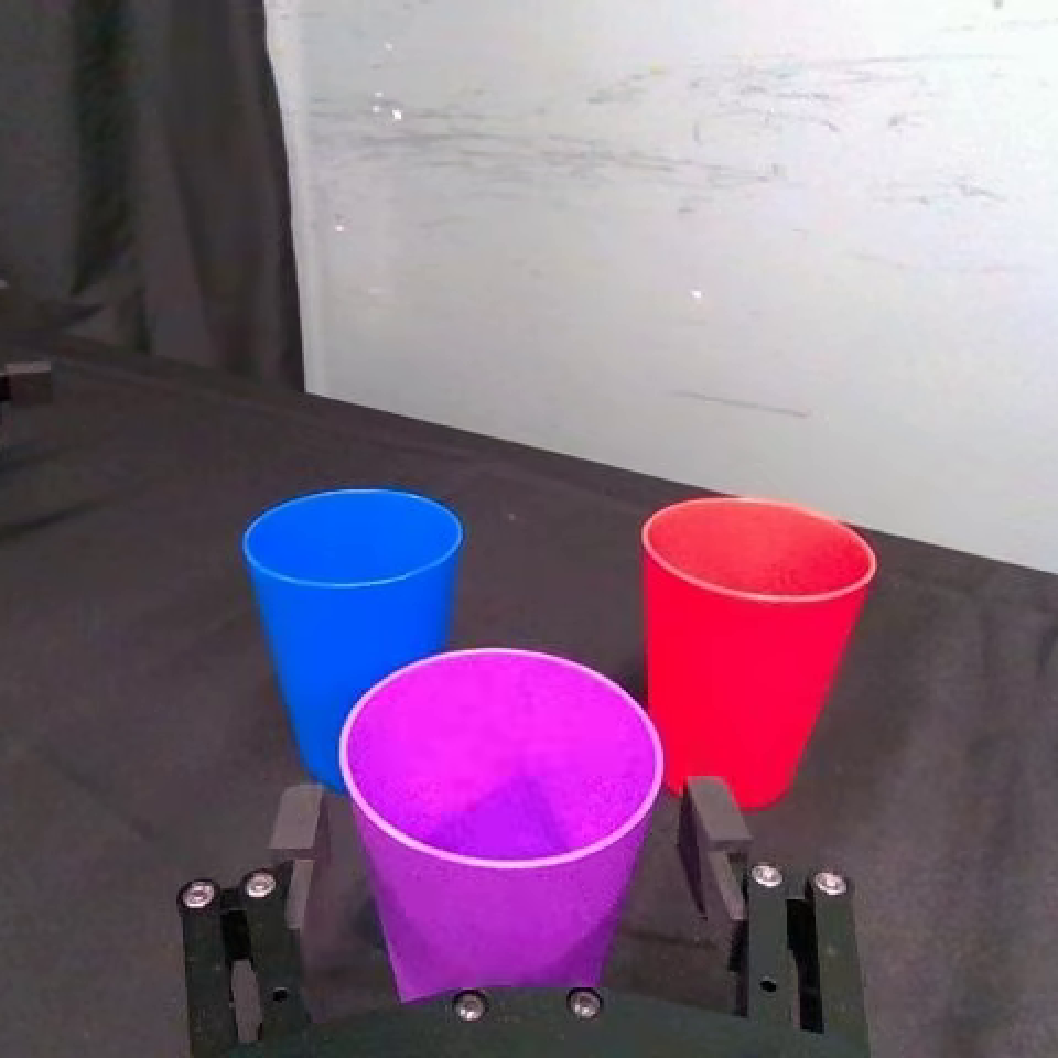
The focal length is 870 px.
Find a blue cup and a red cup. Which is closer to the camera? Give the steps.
Blue cup: pixel (349, 563), depth ≈ 29.0 cm
Red cup: pixel (721, 660), depth ≈ 23.5 cm
Compare the depths: 23.5 < 29.0
Closer: red cup
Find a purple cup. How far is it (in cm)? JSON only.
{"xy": [501, 770], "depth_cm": 21.3}
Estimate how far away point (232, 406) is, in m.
0.613
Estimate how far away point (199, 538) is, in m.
0.431
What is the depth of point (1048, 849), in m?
0.252
